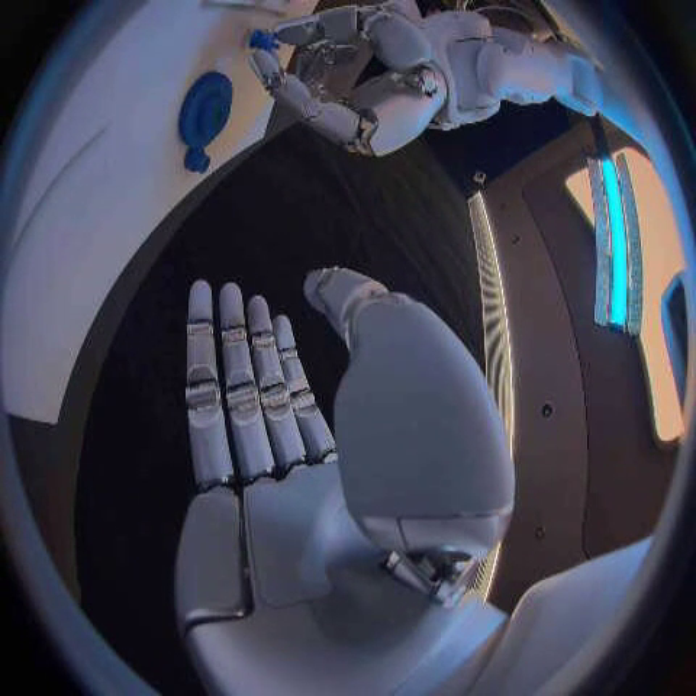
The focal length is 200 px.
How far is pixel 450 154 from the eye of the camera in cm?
184.1

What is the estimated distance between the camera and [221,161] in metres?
0.183

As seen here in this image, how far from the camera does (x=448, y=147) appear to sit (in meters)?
1.778

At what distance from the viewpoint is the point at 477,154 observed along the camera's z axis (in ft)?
5.582

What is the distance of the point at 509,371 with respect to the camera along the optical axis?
53.76 inches

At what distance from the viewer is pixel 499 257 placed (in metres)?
1.711

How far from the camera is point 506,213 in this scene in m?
1.657

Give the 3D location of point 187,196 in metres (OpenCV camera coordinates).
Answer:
(-0.182, -0.141, 0.159)

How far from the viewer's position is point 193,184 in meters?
0.157

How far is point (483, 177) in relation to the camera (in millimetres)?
1905
